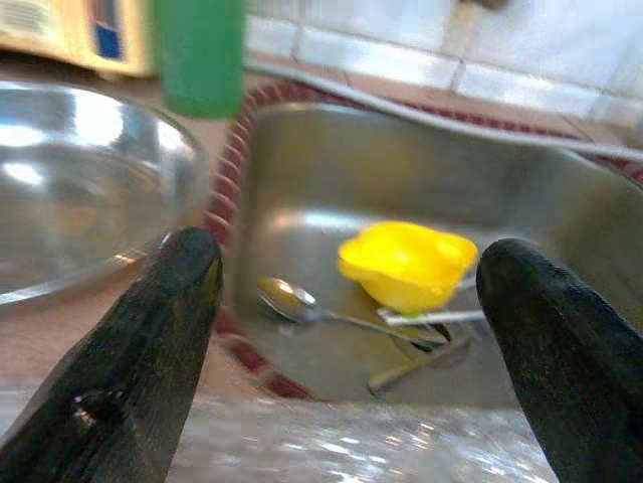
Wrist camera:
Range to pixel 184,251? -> 0.088 meters
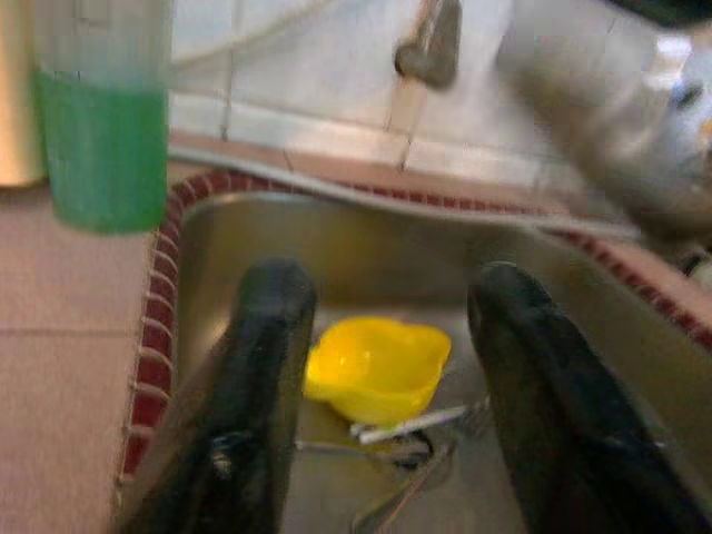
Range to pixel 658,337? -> 0.388 meters
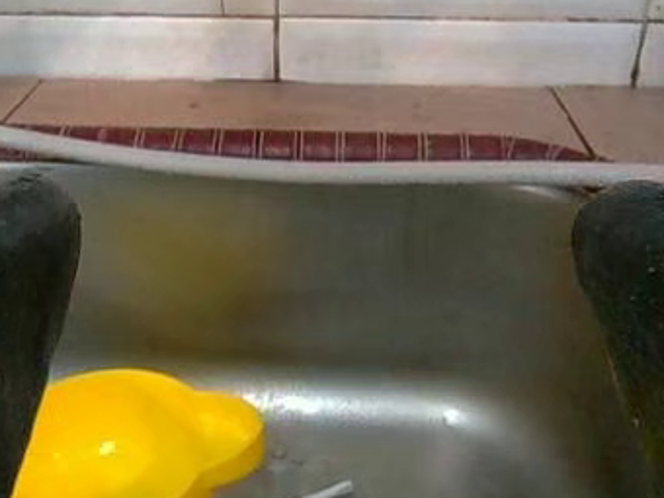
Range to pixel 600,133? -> 0.386 meters
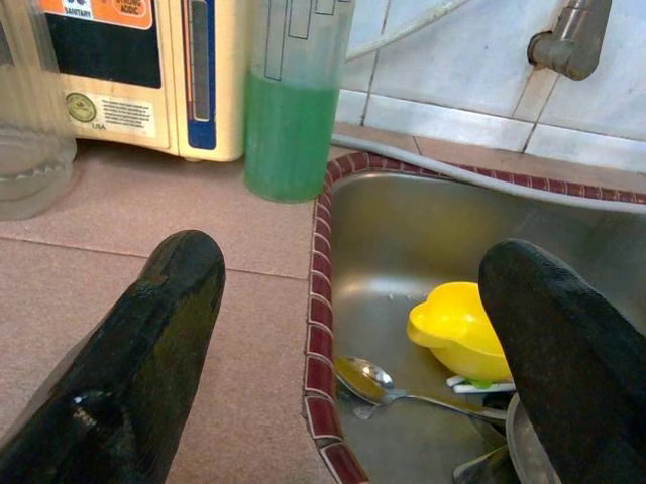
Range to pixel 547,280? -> 0.079 meters
